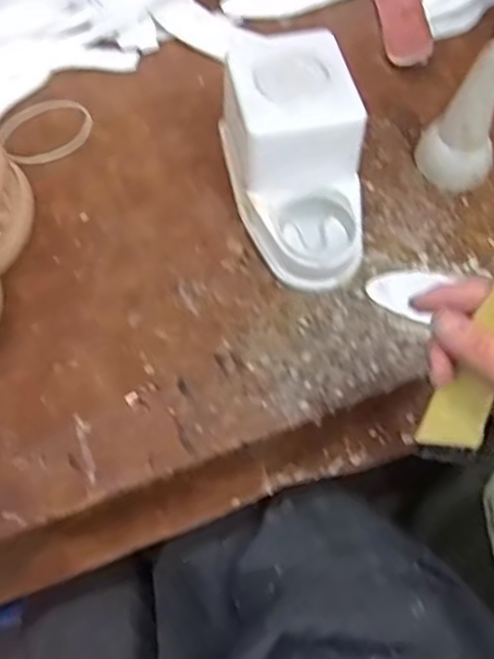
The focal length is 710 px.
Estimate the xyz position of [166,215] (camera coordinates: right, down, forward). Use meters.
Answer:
(-0.074, -0.105, 0.641)

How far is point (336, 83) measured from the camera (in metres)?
0.563

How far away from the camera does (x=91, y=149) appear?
0.665 meters

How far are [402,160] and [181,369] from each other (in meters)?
0.294

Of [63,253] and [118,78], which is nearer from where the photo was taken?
[63,253]

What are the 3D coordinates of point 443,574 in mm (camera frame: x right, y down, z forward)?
(161, 195, 632)

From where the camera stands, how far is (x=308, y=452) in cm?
61.7

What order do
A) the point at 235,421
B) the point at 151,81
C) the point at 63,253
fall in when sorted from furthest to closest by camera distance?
the point at 151,81, the point at 63,253, the point at 235,421

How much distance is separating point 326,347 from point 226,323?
8.3cm

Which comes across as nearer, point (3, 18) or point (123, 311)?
point (123, 311)

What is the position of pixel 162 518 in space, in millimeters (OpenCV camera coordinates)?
(-67, 145, 603)

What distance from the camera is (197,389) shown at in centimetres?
57.1

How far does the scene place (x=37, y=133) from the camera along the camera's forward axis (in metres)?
0.666

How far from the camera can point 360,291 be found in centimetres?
60.4

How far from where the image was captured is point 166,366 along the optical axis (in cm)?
57.8

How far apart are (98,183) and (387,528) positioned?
40.4 centimetres

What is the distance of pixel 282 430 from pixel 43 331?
0.682ft

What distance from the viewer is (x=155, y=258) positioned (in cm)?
61.7

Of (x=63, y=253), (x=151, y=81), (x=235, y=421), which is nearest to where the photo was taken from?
(x=235, y=421)

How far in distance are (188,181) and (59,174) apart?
12.1 centimetres

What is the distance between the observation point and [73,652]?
2.193 feet

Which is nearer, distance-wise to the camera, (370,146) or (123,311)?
(123,311)

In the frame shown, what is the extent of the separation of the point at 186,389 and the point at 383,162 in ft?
0.941
